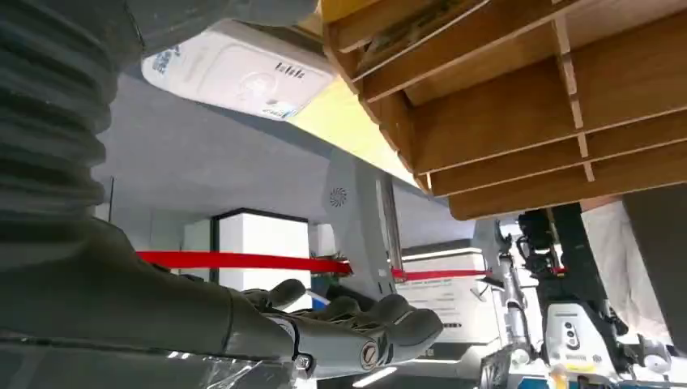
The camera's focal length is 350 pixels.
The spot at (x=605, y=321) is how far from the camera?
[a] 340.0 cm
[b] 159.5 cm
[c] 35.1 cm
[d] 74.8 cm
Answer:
[b] 159.5 cm
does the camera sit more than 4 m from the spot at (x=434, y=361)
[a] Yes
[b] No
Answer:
[a] Yes
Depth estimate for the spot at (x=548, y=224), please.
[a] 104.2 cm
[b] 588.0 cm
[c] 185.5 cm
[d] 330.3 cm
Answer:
[c] 185.5 cm
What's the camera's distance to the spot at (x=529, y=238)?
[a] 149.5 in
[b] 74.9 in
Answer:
[b] 74.9 in
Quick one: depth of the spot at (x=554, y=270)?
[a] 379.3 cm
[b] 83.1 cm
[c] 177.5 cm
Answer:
[c] 177.5 cm
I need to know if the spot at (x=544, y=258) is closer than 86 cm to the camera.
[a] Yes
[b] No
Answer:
[b] No
